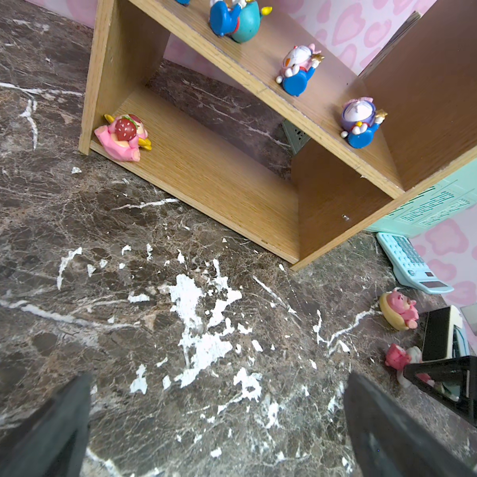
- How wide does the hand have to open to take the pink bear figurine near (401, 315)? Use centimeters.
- 5.1 cm
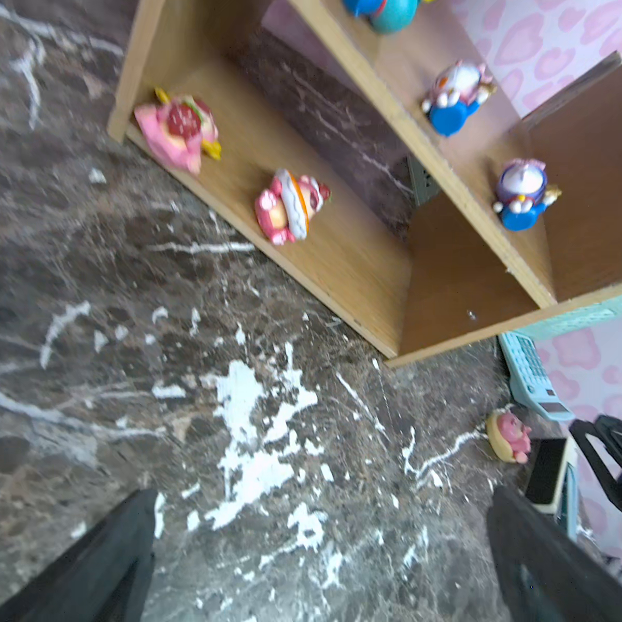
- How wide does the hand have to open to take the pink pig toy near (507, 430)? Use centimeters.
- 5.0 cm
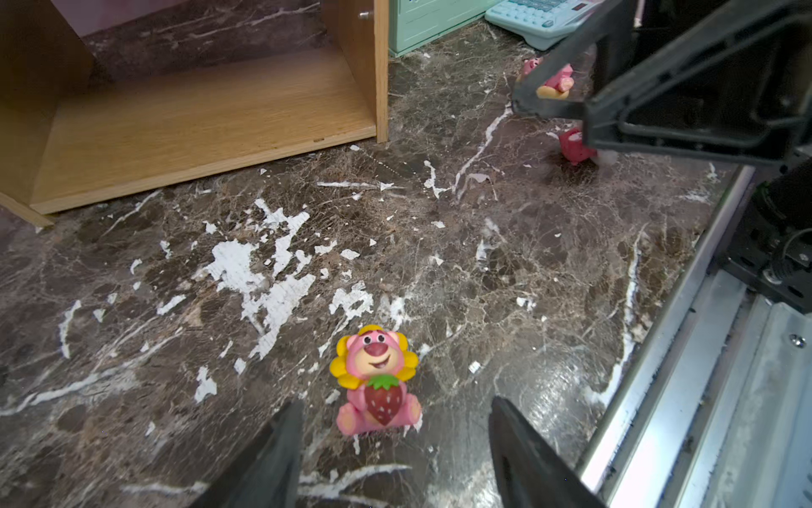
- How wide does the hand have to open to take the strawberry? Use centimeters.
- 2.0 cm
